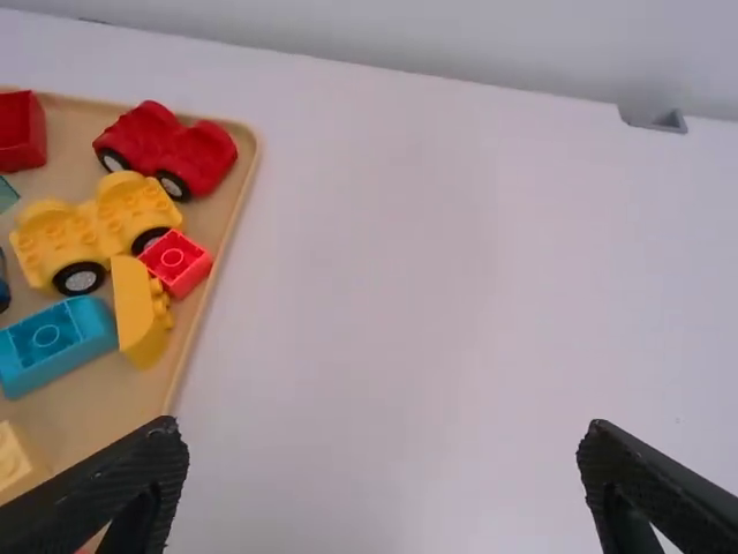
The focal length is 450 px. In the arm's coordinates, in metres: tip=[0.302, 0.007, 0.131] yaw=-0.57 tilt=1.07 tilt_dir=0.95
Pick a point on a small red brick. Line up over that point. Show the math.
Small red brick: at (174, 263)
Spot straight below the gripper: (352, 534)
Offset right in the picture ~ -0.119 m
Offset up in the picture ~ 0.149 m
Picture right, in the arm's axes = (cos(yaw), sin(yaw)) = (cos(-0.57), sin(-0.57)) = (0.842, -0.540)
Picture up, in the arm's axes = (-sin(yaw), cos(yaw)) = (0.540, 0.842)
Move = offset right * picture right + offset up * picture up = -0.119 * (0.842, -0.540) + 0.149 * (0.540, 0.842) = (-0.020, 0.190) m
Target = tip + move = (0.302, 0.007) + (-0.020, 0.190) = (0.282, 0.197) m
Distance to move = sqrt((-0.020)**2 + 0.190**2) = 0.191 m
Lined up already (within 0.02 m)? 0.191 >= 0.02, so no
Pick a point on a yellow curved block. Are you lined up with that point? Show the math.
Yellow curved block: at (140, 309)
Spot straight below the gripper: (352, 534)
Offset right in the picture ~ -0.125 m
Offset up in the picture ~ 0.105 m
Picture right, in the arm's axes = (cos(yaw), sin(yaw)) = (cos(-0.57), sin(-0.57)) = (0.842, -0.540)
Picture up, in the arm's axes = (-sin(yaw), cos(yaw)) = (0.540, 0.842)
Move = offset right * picture right + offset up * picture up = -0.125 * (0.842, -0.540) + 0.105 * (0.540, 0.842) = (-0.049, 0.156) m
Target = tip + move = (0.302, 0.007) + (-0.049, 0.156) = (0.253, 0.163) m
Distance to move = sqrt((-0.049)**2 + 0.156**2) = 0.164 m
Lined up (within 0.02 m)? 0.164 >= 0.02, so no
